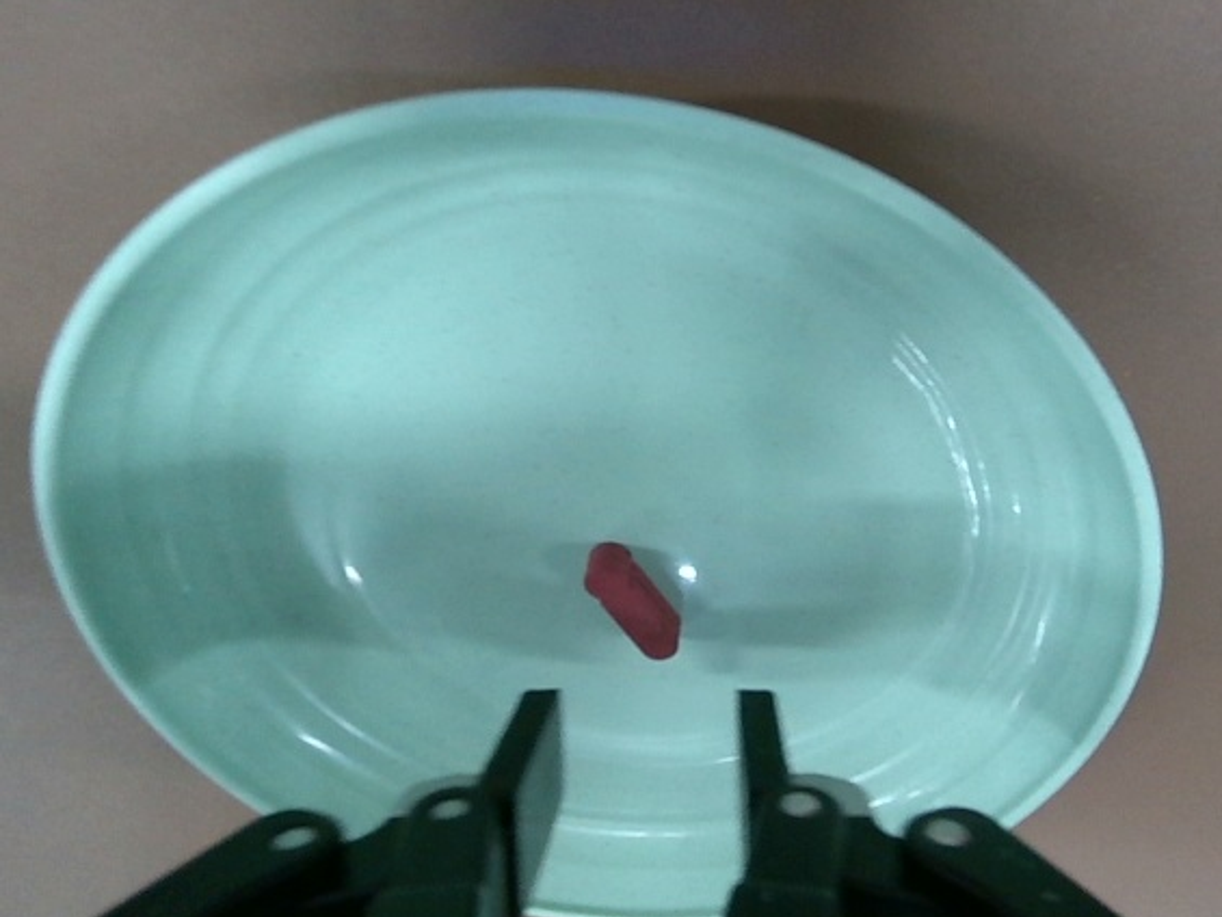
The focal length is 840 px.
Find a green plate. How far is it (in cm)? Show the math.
Location: (455, 340)
Endpoints: (79, 303), (1125, 698)
Size in the image = sqrt((1125 - 79)**2 + (698 - 303)**2) = 1118 px
True size ~ 18.6 cm
Distance = focal length * true size / size in the image = 840 * 18.6 / 1118 = 14.0 cm
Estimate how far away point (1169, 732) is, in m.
0.201
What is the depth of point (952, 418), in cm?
14.2
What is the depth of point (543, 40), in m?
0.123
